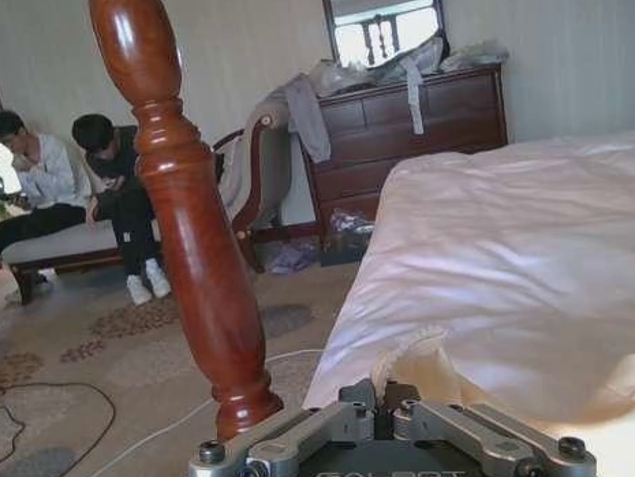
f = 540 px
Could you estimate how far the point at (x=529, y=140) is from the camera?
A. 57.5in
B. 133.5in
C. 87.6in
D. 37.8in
B
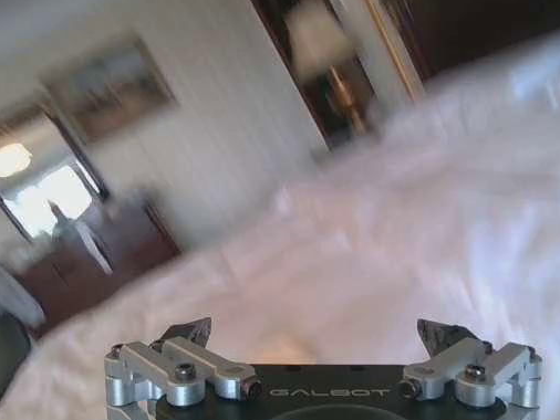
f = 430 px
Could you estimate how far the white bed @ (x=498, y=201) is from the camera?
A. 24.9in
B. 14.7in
A
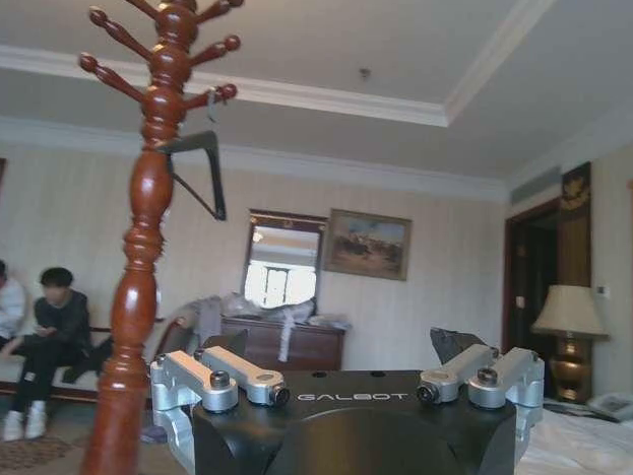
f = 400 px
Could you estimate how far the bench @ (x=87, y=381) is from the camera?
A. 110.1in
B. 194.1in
A
